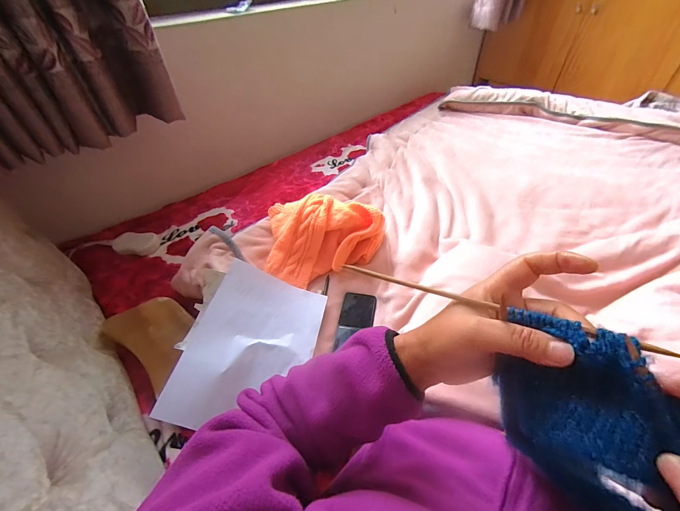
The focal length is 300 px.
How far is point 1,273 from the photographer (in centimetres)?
45.2

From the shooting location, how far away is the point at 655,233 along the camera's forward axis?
67.1cm

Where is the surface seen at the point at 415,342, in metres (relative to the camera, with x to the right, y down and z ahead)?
(0.063, 0.073, 0.255)

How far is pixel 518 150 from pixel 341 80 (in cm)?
81.5

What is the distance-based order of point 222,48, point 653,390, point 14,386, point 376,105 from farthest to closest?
point 376,105 → point 222,48 → point 14,386 → point 653,390

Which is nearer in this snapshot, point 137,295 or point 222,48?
point 137,295

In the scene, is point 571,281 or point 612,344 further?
point 571,281

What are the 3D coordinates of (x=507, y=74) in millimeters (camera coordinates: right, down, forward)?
(884, -954, 1609)

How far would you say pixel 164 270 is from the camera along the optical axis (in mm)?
770

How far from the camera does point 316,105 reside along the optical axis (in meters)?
1.40

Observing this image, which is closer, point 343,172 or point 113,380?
point 113,380

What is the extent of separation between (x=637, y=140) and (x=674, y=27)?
52.2 centimetres

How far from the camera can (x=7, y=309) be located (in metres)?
0.42

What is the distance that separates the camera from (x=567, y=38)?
1381 millimetres

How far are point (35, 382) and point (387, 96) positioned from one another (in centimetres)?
162.4

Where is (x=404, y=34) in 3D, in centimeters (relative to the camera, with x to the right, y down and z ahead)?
(28.6, -98.0, 134.9)

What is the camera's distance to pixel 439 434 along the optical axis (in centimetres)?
33.9

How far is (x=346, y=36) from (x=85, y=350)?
1.38 m

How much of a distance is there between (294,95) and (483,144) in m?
0.79

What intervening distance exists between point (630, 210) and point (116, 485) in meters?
1.21

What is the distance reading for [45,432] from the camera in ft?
1.08

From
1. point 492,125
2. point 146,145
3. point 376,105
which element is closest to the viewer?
point 146,145

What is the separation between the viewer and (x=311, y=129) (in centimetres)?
146.4
